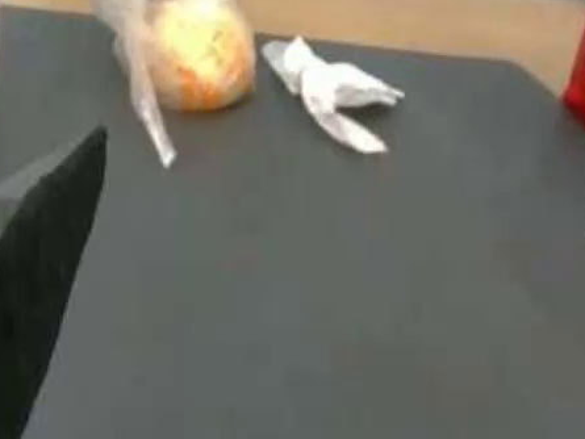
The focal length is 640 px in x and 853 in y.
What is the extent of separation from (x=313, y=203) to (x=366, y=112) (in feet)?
0.406

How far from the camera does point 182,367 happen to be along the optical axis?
9.91 inches

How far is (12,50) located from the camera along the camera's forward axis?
0.419 metres

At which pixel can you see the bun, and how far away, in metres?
[189,42], 0.390 metres

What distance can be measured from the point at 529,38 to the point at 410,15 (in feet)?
0.475

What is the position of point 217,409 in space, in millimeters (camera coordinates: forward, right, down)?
(240, -28, 53)

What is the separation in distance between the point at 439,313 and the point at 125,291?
14.8 centimetres

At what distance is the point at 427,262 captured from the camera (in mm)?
342

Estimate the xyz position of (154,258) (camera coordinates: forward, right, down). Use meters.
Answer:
(0.295, -0.063, 0.013)

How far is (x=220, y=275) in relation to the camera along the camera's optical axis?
298mm

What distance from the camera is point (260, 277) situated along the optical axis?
11.96 inches

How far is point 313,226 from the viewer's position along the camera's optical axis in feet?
1.132

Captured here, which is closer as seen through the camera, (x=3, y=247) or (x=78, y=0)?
(x=3, y=247)

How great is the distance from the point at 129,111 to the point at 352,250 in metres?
0.156

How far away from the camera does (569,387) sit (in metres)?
0.291

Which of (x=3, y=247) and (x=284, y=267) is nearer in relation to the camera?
(x=3, y=247)

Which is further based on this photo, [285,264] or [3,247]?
[285,264]

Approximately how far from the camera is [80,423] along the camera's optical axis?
0.222 meters
